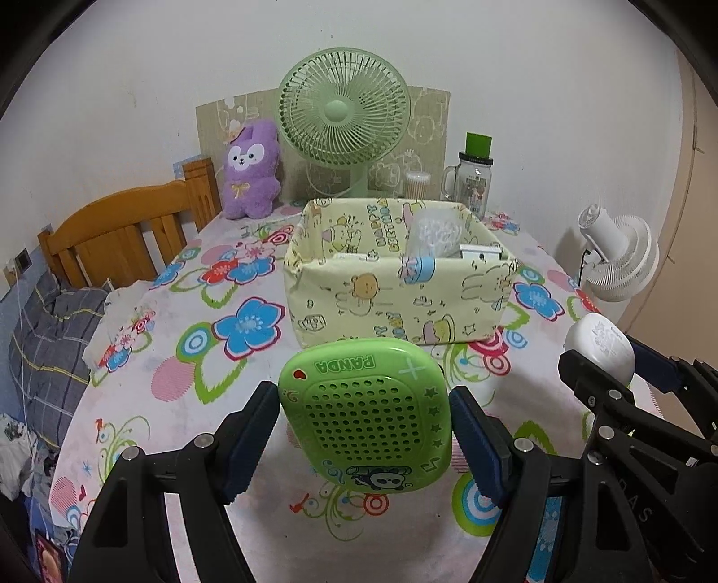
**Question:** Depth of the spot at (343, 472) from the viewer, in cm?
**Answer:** around 12.2 cm

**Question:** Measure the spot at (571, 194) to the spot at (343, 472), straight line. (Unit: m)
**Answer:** around 0.909 m

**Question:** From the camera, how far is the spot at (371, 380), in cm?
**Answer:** around 10.2 cm

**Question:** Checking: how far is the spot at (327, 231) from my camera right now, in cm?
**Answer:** around 33.2 cm

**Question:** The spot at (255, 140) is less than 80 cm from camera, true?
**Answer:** yes

